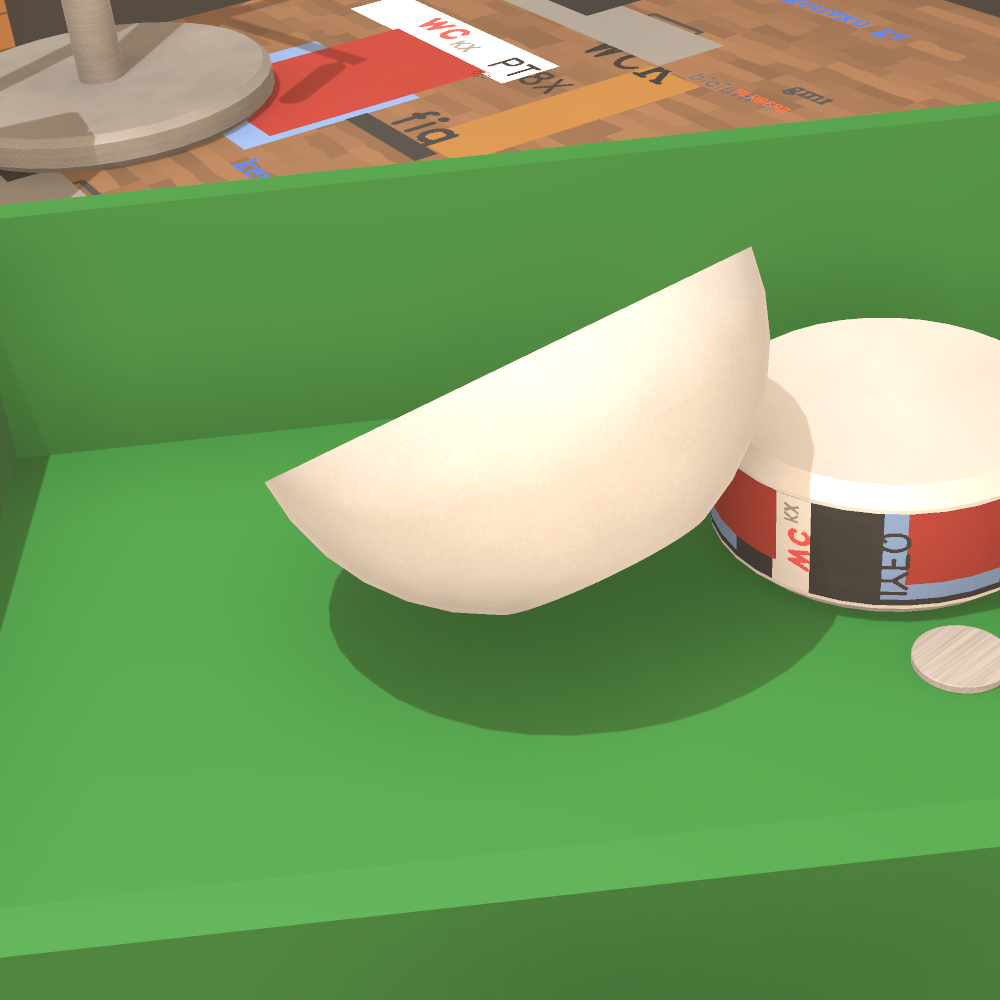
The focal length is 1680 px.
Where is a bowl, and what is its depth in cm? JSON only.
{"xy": [552, 456], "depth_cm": 32.0}
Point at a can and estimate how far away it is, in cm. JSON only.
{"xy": [873, 467], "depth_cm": 37.4}
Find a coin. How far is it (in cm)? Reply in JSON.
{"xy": [958, 659], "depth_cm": 36.8}
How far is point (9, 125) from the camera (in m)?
0.665
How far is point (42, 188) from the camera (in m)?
0.645
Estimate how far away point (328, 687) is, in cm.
38.0
